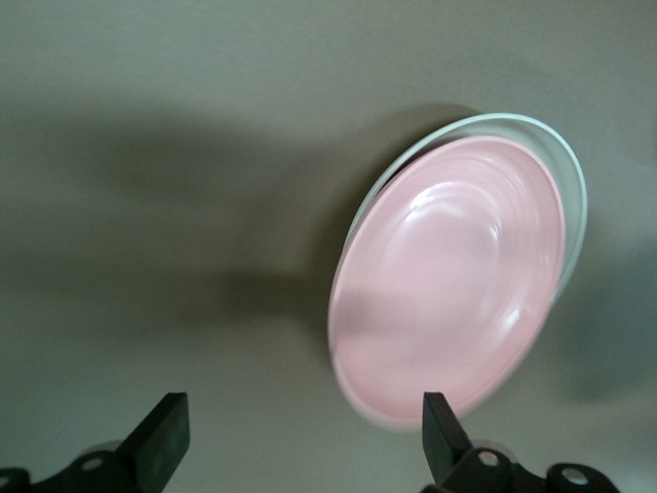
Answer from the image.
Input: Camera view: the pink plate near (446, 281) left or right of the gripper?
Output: right
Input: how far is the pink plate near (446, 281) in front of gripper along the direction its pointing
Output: 0.119 meters
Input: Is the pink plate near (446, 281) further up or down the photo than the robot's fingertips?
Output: up
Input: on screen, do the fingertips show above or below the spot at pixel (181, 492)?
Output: above
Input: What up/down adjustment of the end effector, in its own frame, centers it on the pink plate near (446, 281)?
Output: 0.030 meters up
